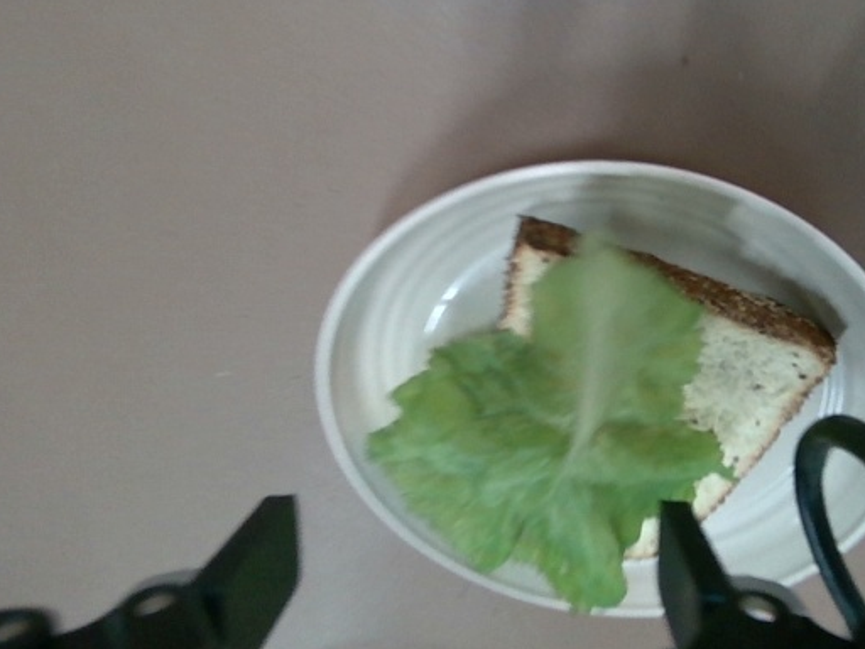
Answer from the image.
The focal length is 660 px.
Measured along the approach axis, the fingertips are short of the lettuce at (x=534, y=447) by 0.029 metres.
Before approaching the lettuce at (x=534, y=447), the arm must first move 0.014 metres to the right and 0.008 metres up.
